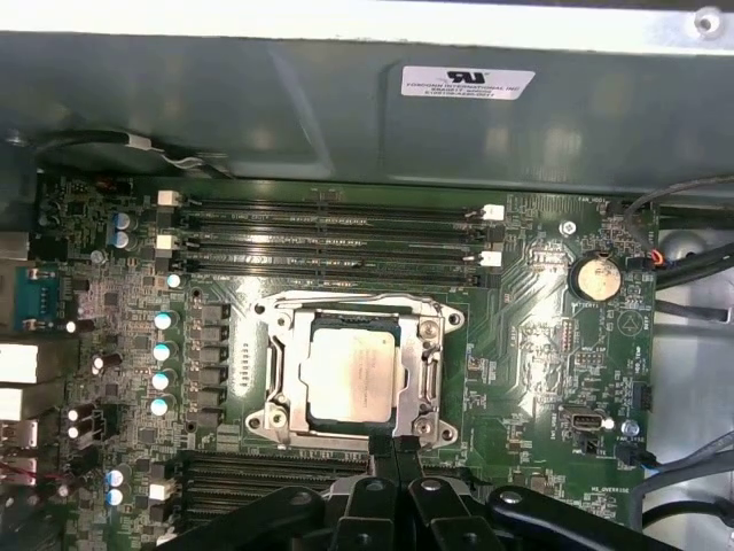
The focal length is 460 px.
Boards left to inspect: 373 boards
Prompt: What's the grasp width for the coin battery seen at (595,277), in m? Answer in JSON.
Response: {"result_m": 0.024}

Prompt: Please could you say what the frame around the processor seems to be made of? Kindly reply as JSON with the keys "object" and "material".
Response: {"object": "processor frame", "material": "metal"}

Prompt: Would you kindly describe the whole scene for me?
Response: The view looks down into an open computer case holding a green circuit board. A processor sits in its socket near the middle, with memory slots above and below it and cables along the right side. Dark gripper fingers reach in from the bottom edge.

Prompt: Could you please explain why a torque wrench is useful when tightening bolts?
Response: It lets you tighten a bolt to a set torque, which helps avoid leaving it too loose or overtightening it.

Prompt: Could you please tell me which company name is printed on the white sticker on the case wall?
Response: Foxconn International Inc

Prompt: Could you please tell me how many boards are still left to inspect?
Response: 373 boards

